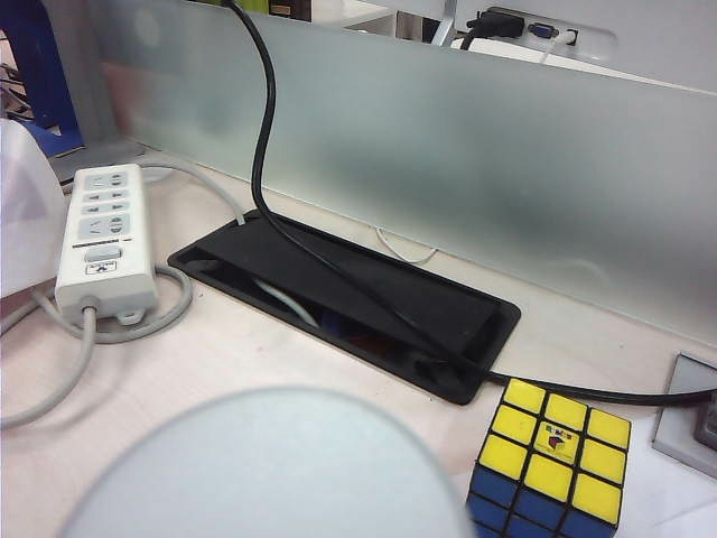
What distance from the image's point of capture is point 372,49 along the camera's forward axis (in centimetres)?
39.1

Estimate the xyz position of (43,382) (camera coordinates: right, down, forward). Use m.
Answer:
(-0.196, 0.070, 0.311)

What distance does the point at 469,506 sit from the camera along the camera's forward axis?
228 millimetres

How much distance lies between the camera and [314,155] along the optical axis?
474 mm

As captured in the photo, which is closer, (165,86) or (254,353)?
(254,353)

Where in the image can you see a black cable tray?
(348, 304)

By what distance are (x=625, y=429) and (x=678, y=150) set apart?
18.4 cm

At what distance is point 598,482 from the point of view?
0.21 meters

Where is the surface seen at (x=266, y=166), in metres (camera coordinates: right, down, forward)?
(-0.100, -0.102, 0.516)

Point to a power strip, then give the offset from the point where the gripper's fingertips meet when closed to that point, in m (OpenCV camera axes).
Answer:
(106, 235), offset (-0.176, -0.060, 0.271)

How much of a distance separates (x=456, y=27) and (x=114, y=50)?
0.36 meters

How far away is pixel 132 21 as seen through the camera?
1.659 feet

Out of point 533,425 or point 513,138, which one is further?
point 513,138

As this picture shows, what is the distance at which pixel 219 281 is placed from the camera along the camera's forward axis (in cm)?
39.3

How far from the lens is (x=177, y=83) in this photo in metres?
0.52

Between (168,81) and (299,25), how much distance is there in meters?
0.19

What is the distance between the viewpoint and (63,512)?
0.25 m

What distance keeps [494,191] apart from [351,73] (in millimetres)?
148

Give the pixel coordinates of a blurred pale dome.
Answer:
[270, 464]

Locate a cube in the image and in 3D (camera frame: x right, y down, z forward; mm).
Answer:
[549,472], at (76, 84, 211)

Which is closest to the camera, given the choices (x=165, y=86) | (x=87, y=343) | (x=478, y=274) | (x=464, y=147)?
(x=87, y=343)
